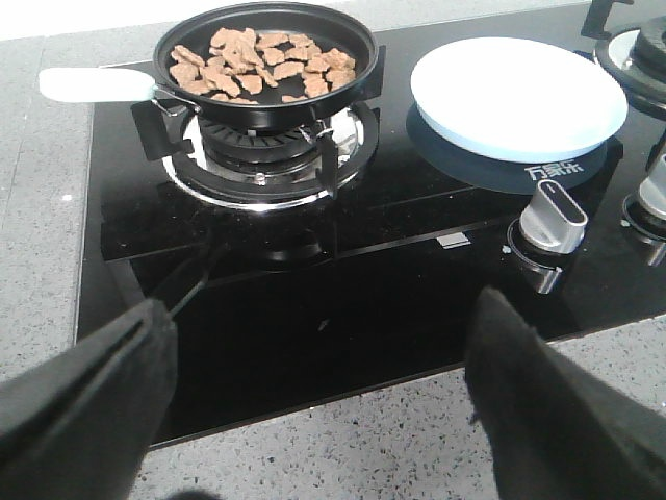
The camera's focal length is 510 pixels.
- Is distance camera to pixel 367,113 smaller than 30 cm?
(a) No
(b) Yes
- a
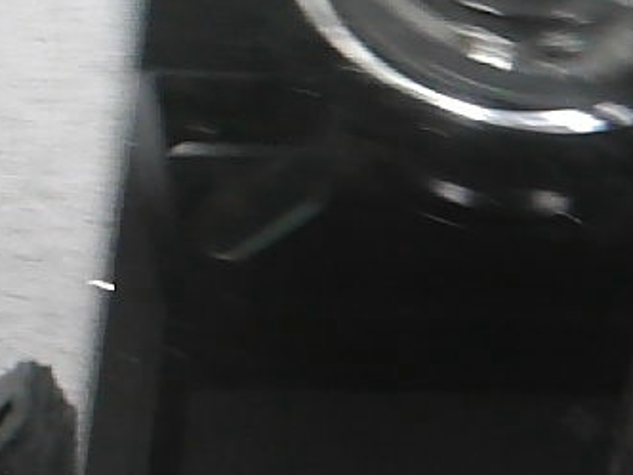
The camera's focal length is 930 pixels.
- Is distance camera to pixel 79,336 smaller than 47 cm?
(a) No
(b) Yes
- b
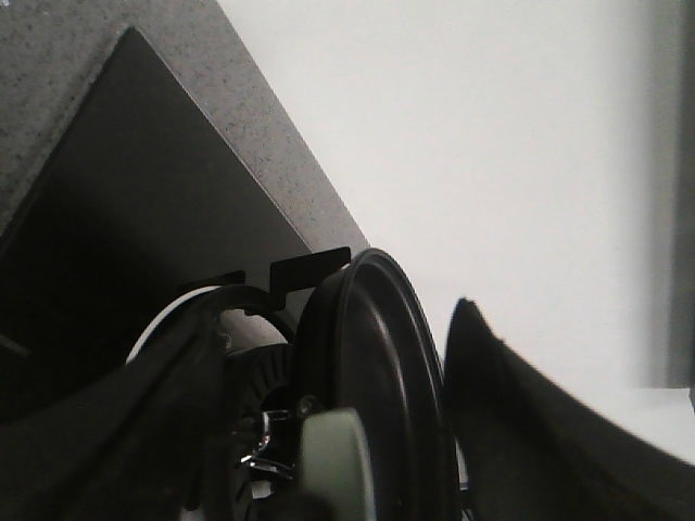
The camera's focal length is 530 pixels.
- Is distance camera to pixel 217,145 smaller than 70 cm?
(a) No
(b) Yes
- b
